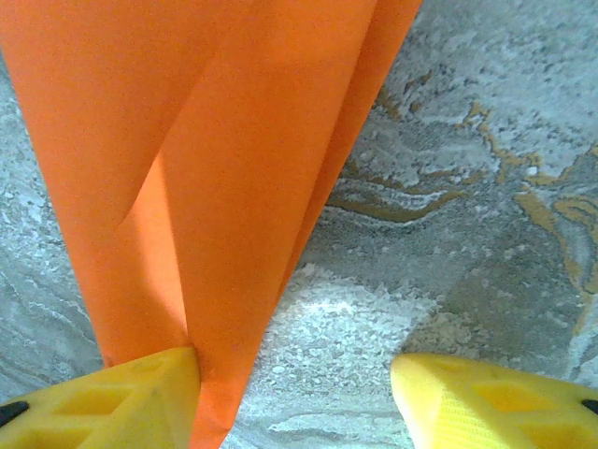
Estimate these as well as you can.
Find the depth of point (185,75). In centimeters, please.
roughly 7.0 cm

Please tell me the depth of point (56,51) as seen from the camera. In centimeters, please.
roughly 7.4 cm

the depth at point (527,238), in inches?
roughly 2.8 in

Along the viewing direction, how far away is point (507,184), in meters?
roughly 0.068 m

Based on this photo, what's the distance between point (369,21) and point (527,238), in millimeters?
roughly 51 mm

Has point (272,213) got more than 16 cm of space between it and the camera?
no

